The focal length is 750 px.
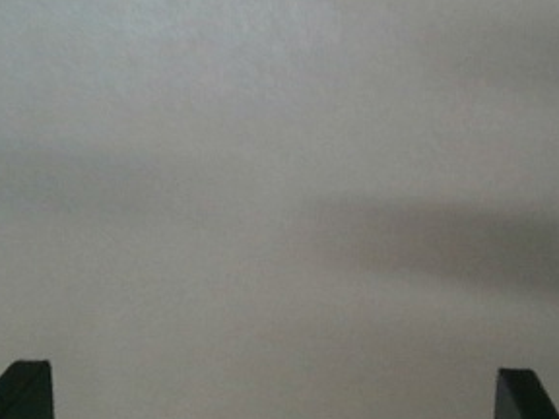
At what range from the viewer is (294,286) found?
35.7 centimetres

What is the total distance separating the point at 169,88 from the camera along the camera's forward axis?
0.345 meters

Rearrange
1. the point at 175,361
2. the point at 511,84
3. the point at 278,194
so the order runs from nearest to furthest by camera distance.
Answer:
the point at 511,84 < the point at 278,194 < the point at 175,361

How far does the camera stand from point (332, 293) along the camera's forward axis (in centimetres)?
35.4

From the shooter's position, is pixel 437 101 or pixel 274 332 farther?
pixel 274 332

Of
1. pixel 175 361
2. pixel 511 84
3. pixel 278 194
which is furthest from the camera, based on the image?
pixel 175 361

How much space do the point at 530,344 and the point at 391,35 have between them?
0.153 metres

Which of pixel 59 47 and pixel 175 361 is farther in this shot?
pixel 175 361

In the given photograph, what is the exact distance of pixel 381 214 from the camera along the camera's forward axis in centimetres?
34.0

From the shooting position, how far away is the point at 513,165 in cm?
32.4

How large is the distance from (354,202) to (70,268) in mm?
143

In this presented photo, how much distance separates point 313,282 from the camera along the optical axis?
355mm

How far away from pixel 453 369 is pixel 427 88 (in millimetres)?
130

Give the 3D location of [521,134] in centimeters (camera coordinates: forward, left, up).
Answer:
(32.0, -10.5, 3.2)

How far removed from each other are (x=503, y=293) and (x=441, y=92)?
0.313ft

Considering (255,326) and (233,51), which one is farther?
(255,326)

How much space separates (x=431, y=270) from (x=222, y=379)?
0.115 m

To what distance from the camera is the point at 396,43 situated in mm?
320

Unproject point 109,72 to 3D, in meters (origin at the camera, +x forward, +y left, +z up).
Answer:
(0.349, 0.078, 0.064)

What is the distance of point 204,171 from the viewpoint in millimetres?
352

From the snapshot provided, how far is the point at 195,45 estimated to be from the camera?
338 mm

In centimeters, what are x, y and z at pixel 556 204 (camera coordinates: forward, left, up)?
(32.4, -12.1, 0.2)
